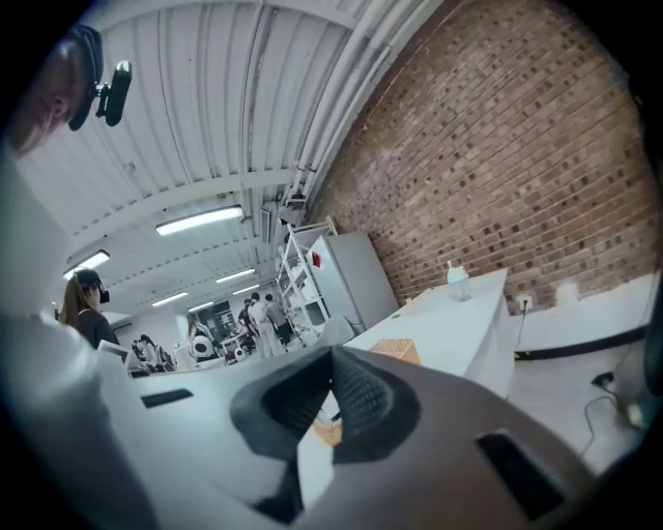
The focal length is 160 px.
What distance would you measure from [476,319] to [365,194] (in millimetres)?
1486

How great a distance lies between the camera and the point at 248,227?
295.3 centimetres

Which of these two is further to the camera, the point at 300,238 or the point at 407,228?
the point at 300,238

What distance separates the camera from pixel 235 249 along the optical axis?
344.5cm

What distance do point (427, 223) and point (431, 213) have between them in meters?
0.08

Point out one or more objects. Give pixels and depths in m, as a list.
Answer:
- box (394, 351): 0.401 m

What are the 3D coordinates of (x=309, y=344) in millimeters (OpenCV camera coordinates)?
(-403, 1336, 2553)

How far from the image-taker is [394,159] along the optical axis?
1.14 meters

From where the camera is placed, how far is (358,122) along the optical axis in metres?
1.27

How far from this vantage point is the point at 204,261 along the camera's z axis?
3329 millimetres

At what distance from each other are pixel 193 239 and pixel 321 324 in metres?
2.94

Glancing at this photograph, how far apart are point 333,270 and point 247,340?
502.7 cm

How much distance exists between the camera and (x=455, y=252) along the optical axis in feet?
3.20

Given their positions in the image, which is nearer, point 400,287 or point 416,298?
point 416,298

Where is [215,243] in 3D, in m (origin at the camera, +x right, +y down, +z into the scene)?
(-2.560, -0.517, 2.979)

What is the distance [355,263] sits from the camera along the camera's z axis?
1.44 m

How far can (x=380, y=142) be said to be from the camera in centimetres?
117.7
